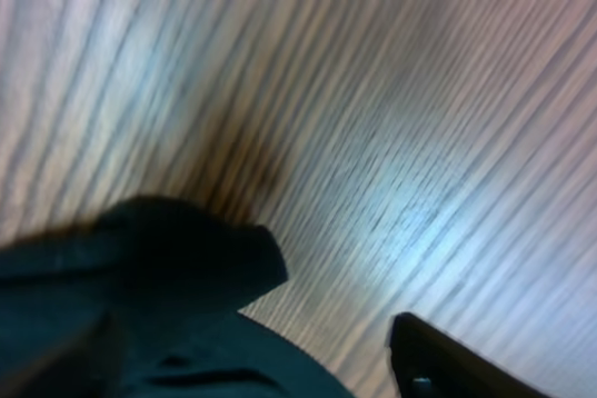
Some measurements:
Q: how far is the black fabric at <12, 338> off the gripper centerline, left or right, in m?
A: 0.102 meters left
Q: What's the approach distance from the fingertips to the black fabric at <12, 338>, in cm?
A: Roughly 3.9 centimeters
